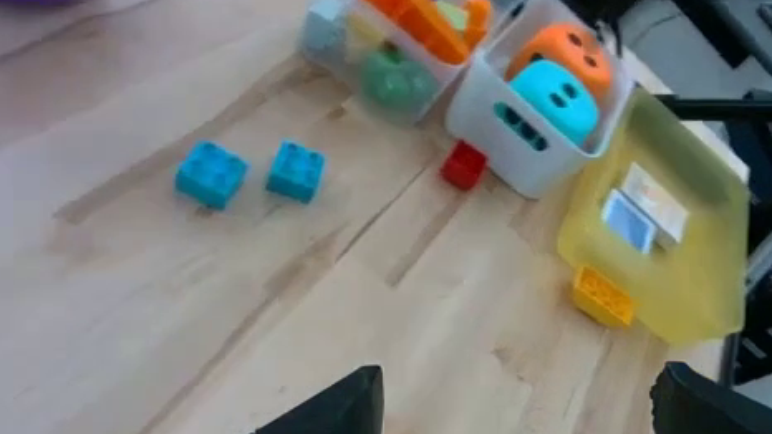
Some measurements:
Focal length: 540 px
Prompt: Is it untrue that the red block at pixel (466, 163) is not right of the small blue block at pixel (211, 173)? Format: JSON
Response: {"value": "yes"}

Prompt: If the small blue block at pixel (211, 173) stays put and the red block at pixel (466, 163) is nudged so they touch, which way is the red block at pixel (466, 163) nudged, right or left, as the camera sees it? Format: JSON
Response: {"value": "left"}

